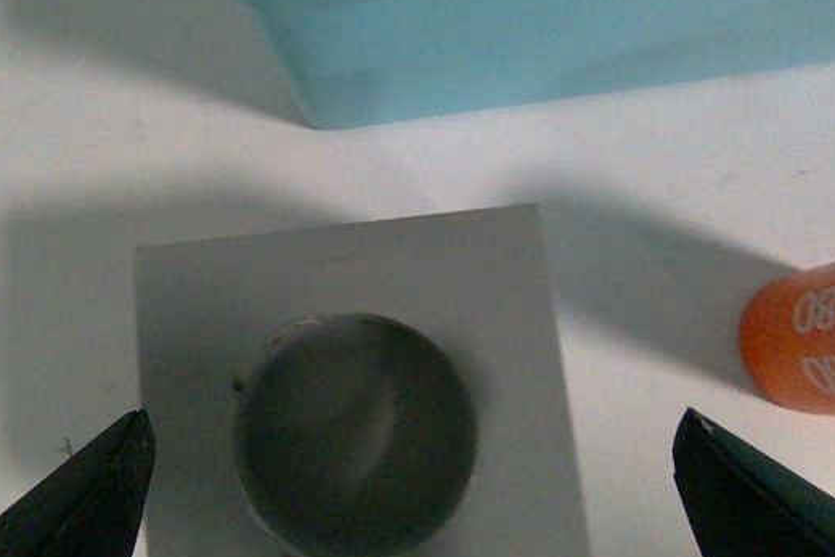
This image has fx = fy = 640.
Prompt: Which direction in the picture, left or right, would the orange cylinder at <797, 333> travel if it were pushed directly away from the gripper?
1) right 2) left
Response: 1) right

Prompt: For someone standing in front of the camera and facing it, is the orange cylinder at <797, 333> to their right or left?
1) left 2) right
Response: 1) left

